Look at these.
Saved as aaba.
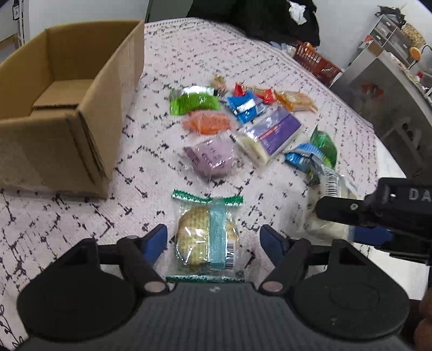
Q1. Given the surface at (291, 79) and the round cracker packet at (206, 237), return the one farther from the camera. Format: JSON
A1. {"answer": "surface at (291, 79)"}

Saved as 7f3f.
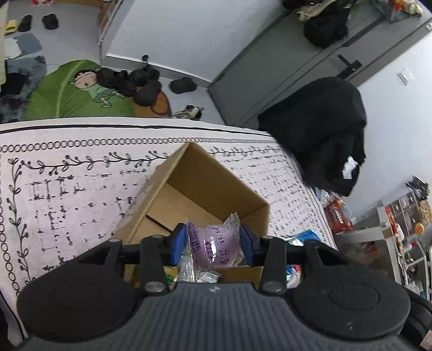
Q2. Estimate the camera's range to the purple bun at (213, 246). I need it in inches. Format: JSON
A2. {"answer_in": 5.2}

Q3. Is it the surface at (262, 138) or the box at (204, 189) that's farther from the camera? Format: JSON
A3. {"answer": "surface at (262, 138)"}

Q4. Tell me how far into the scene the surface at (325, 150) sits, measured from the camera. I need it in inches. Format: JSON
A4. {"answer_in": 22.9}

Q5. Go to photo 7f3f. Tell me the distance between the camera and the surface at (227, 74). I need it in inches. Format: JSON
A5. {"answer_in": 57.1}

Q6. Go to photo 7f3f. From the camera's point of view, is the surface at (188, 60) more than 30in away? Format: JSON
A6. {"answer": true}

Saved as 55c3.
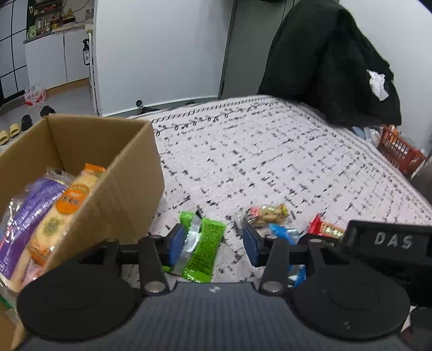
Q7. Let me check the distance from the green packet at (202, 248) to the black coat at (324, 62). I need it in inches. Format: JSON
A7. {"answer_in": 18.4}

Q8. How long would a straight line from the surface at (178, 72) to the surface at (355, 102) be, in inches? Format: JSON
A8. {"answer_in": 45.3}

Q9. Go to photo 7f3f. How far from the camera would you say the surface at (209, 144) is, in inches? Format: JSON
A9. {"answer_in": 16.6}

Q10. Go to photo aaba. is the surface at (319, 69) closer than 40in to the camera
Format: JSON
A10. {"answer": true}

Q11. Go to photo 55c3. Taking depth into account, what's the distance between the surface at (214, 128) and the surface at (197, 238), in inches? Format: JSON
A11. {"answer_in": 8.7}

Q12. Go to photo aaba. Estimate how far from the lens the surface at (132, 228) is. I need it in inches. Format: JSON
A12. {"answer_in": 5.9}

